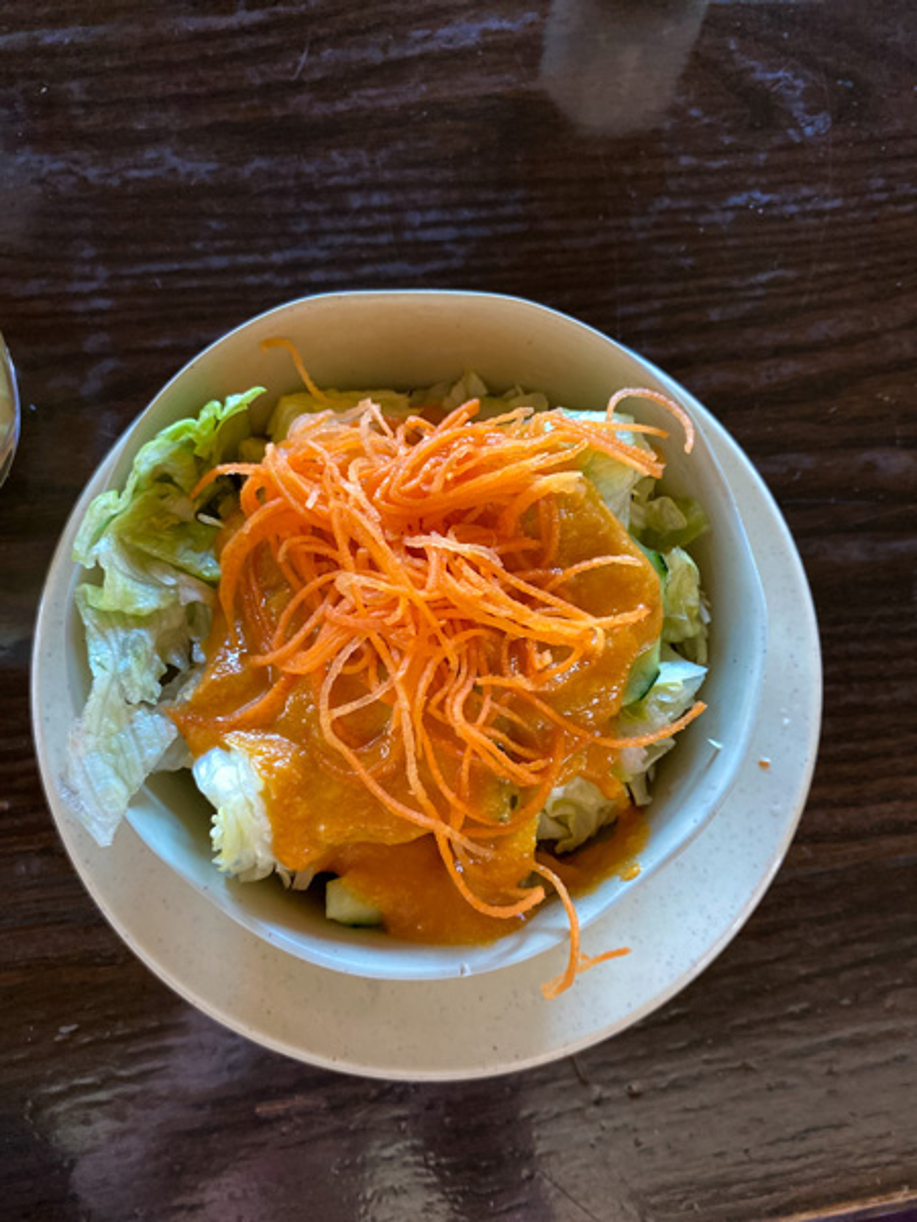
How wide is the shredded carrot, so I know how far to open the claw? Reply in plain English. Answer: I'd estimate 3.9 inches.
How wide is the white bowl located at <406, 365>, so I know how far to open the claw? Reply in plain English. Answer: I'd estimate 5.3 inches.
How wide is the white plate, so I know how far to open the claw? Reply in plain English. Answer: I'd estimate 5.6 inches.
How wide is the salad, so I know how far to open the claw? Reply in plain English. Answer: I'd estimate 4.5 inches.
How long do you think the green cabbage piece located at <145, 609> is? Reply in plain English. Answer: It comes to about 3.3 inches.
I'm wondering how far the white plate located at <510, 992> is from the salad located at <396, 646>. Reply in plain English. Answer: I'd say 3.3 inches.
